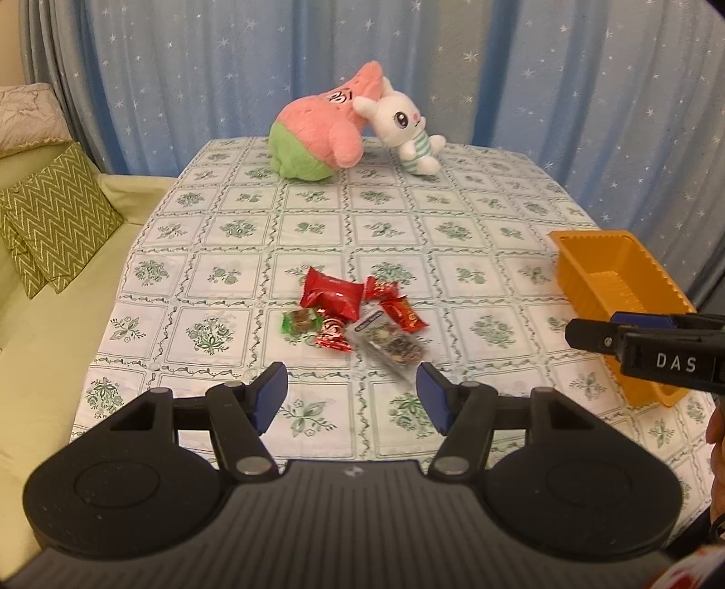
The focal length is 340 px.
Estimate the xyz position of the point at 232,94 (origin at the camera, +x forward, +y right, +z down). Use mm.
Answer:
(803, -342, -542)

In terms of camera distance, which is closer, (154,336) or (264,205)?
(154,336)

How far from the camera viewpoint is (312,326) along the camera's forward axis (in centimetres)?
33.6

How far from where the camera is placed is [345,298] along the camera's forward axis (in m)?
0.346

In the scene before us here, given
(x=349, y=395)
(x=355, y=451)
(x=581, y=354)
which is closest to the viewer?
(x=355, y=451)

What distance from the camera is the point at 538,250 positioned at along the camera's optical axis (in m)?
0.460

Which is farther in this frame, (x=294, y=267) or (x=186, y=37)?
(x=186, y=37)

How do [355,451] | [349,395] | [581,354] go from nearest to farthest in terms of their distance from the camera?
[355,451] → [349,395] → [581,354]

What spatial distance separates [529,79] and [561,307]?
640mm

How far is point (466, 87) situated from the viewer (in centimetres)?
65.0

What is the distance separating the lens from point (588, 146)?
2.397 feet

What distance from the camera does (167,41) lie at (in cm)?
68.7

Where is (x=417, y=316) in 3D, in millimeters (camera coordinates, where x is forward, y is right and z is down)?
(349, 66, 31)

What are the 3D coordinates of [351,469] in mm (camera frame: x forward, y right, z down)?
(60, 0, 36)

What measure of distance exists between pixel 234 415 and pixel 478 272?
1.285 ft

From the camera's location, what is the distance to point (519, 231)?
489 millimetres

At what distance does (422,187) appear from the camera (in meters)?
0.563

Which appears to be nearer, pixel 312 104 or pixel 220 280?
pixel 220 280

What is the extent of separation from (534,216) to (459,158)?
236mm

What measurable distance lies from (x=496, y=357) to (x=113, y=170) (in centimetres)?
139.9

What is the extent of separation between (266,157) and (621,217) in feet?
3.333

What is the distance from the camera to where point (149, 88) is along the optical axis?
81.7cm

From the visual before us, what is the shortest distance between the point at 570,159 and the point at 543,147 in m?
0.105
